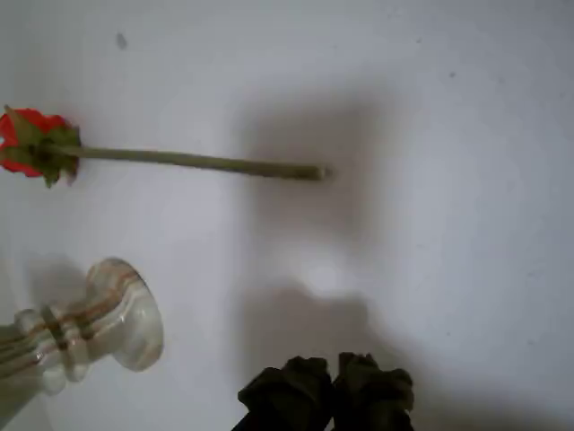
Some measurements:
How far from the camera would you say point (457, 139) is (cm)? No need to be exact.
Roughly 8 cm.

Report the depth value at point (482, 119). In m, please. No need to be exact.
Roughly 0.08 m.

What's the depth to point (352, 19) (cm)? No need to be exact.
Roughly 9 cm.

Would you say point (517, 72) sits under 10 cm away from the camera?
Yep.

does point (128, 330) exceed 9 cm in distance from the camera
Yep.

